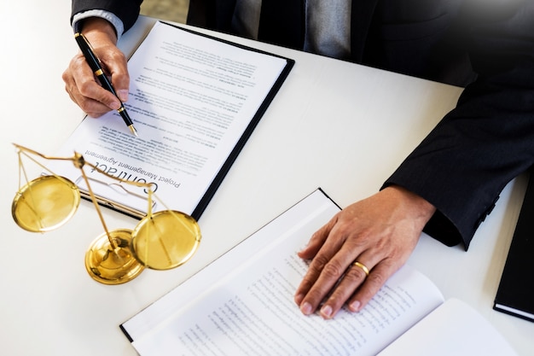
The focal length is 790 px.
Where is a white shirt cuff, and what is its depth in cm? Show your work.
Location: (101, 15)
Edges: (75, 14), (124, 25)
Size in pixels = sqrt((124 - 75)^2 + (25 - 14)^2) = 50 px
True size ≈ 6.6 cm
Distance = focal length * true size / size in pixels = 790 * 6.6 / 50 = 104.3 cm
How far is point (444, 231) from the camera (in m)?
0.883
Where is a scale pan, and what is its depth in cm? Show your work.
Location: (45, 203)
Edges: (13, 218), (78, 189)
Size in pixels = sqrt((78 - 13)^2 + (218 - 189)^2) = 71 px
True size ≈ 7.2 cm
Distance = focal length * true size / size in pixels = 790 * 7.2 / 71 = 80.1 cm
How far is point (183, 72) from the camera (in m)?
1.030
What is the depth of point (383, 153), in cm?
95.4
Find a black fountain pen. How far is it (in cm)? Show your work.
Location: (101, 76)
Edges: (76, 32), (136, 135)
Size in pixels = sqrt((136 - 76)^2 + (135 - 32)^2) = 119 px
True size ≈ 14.5 cm
Distance = focal length * true size / size in pixels = 790 * 14.5 / 119 = 96.3 cm
